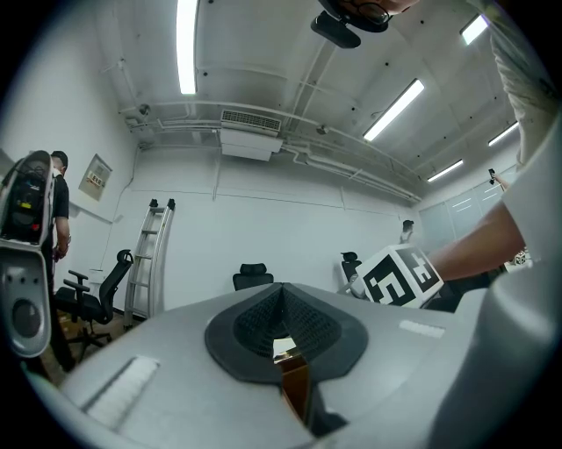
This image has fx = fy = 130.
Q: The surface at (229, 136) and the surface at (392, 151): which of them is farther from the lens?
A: The surface at (392, 151).
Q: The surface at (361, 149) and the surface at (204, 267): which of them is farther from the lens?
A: The surface at (361, 149).
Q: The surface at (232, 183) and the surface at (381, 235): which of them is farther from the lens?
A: The surface at (381, 235).
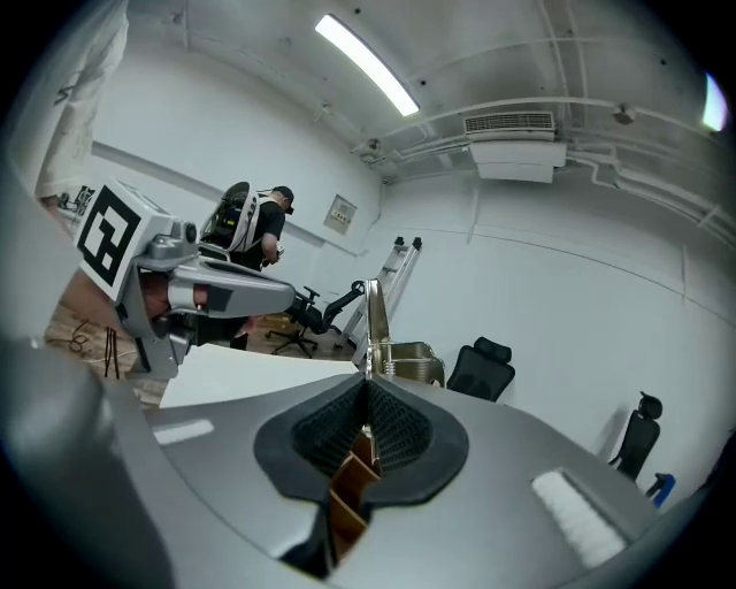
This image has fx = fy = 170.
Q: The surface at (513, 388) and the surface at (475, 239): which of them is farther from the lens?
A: The surface at (475, 239).
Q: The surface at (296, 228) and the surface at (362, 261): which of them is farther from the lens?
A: The surface at (362, 261).
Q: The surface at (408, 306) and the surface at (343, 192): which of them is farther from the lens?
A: The surface at (343, 192).
